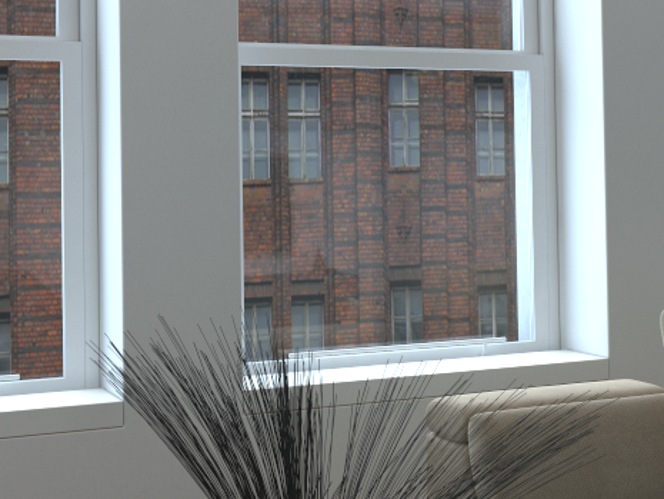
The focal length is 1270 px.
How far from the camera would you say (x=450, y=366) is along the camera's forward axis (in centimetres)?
465

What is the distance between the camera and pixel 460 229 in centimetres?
490

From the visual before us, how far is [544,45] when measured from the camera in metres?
5.00

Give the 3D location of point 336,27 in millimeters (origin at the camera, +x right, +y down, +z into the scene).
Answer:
(16, -829, 4693)

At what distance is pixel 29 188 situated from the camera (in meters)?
4.25

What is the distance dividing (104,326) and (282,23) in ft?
4.16

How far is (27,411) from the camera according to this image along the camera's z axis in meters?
3.95

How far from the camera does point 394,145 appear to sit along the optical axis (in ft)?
15.6

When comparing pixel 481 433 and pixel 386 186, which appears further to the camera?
pixel 386 186

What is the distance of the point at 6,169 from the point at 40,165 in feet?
0.37

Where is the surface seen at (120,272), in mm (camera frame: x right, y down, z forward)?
(-672, 70, 4061)

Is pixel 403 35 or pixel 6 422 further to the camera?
pixel 403 35

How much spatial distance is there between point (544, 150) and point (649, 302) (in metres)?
0.72

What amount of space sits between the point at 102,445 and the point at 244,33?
153cm

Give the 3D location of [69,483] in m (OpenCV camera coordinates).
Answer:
(-0.81, 0.72, 4.02)

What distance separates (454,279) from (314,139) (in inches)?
31.0

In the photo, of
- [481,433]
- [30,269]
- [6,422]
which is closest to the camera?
[481,433]

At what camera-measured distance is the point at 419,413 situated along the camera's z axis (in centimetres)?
448

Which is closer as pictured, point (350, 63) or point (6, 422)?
point (6, 422)

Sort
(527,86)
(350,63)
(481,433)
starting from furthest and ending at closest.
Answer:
(527,86) > (350,63) > (481,433)

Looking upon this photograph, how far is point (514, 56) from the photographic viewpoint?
195 inches

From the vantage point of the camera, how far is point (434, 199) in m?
4.84

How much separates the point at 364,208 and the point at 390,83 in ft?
1.58
